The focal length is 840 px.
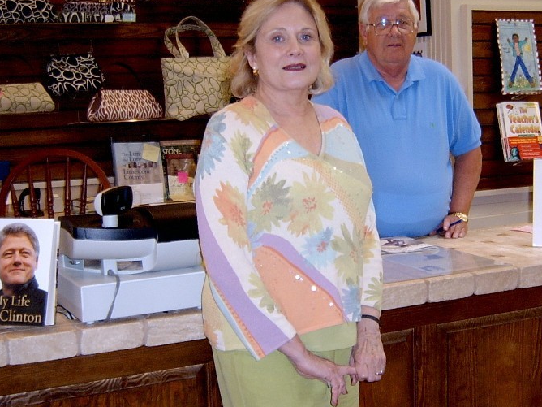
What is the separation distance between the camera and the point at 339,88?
10.8 ft

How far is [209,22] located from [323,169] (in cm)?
344

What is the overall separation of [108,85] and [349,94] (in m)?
2.07

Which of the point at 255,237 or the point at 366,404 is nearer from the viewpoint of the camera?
the point at 255,237

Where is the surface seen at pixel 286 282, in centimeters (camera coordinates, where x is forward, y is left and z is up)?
(181, -3, -17)

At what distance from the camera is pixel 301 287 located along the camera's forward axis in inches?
71.2

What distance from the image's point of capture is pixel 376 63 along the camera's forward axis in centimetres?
324

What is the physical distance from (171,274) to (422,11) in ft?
10.5

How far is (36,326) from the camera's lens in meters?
1.96

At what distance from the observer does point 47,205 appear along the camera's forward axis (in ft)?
14.8

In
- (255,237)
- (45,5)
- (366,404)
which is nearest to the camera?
(255,237)

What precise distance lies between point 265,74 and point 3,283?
2.50 feet

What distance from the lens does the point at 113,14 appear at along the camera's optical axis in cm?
453

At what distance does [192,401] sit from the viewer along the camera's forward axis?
2.12 meters

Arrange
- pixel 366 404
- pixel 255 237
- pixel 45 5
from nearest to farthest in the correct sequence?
pixel 255 237
pixel 366 404
pixel 45 5

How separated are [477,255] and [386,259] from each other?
310mm

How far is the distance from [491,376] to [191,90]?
2.61 metres

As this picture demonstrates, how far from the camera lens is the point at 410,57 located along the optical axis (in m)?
3.22

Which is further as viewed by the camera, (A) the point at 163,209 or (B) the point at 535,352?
(B) the point at 535,352

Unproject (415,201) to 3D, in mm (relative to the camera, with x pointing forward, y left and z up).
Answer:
(3199, -559, 10)

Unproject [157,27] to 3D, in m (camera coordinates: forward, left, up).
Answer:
(4.97, 0.66, 1.02)

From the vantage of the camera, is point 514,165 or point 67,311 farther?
point 514,165

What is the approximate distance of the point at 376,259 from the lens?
200 centimetres
